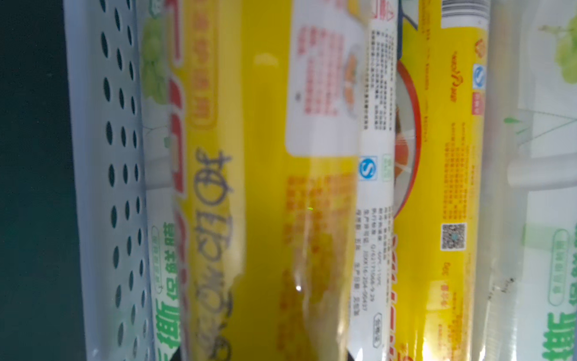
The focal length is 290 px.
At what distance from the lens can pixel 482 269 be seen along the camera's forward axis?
136 mm

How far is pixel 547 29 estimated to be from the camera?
0.127 m

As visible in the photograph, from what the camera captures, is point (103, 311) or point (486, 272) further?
point (486, 272)

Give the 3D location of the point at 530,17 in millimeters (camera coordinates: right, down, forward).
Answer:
(96, -61, 129)

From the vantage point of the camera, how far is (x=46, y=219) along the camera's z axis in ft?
0.499

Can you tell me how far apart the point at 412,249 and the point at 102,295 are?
12.0cm

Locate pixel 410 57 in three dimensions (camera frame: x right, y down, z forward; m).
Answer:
(0.047, -0.045, 0.121)

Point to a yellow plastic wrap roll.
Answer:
(257,236)

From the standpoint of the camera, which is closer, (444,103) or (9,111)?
(444,103)

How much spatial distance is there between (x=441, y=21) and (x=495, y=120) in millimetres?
46

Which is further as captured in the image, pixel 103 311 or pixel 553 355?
pixel 553 355

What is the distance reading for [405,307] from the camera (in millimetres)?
122

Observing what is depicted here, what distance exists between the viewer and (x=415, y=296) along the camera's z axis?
0.396ft

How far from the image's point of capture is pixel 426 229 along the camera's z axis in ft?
0.391

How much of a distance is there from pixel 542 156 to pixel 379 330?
9.3cm

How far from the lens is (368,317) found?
10.9cm

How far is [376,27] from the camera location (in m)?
0.105

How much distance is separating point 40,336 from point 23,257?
0.149 ft
